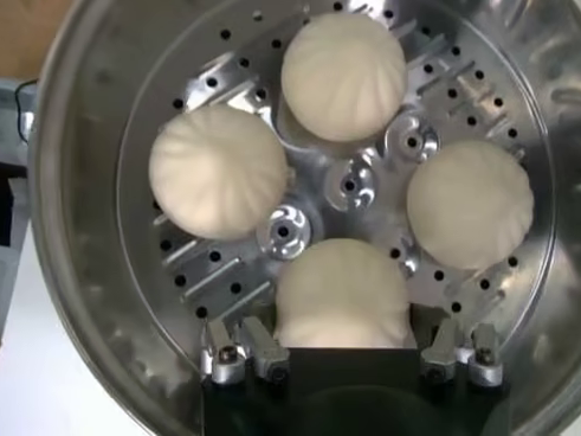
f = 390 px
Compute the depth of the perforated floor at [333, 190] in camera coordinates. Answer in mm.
246 millimetres
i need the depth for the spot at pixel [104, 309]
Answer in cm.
18.7 centimetres
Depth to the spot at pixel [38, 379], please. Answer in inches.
14.9 inches
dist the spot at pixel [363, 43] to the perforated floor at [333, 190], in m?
0.087 metres
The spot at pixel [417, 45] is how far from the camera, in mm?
253 millimetres
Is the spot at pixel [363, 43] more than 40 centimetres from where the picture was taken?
No
